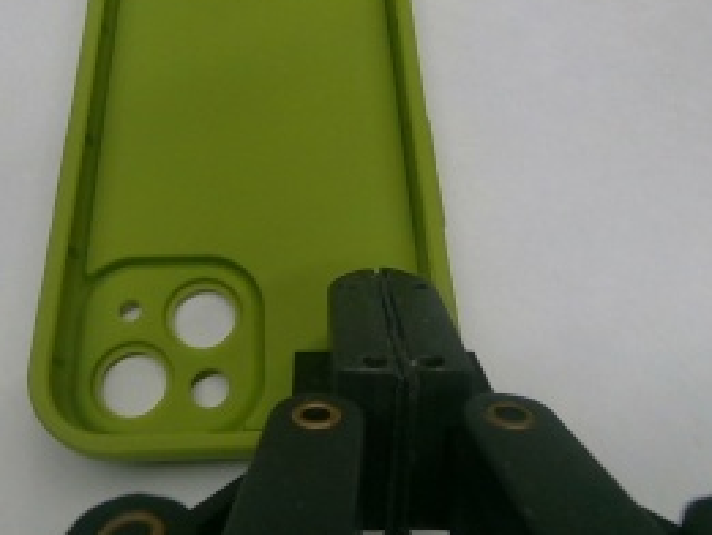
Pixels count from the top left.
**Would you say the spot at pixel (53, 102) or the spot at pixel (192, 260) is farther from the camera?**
the spot at pixel (53, 102)

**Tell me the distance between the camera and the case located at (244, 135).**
around 5.3 inches

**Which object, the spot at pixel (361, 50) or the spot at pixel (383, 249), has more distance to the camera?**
the spot at pixel (361, 50)

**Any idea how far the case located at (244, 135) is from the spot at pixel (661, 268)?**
around 3.9 inches

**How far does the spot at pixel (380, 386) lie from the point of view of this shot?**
around 2.8 inches

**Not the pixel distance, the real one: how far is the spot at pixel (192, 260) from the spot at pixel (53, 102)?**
around 2.3 inches

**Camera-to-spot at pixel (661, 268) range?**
around 5.4 inches

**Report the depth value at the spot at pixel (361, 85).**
around 5.8 inches

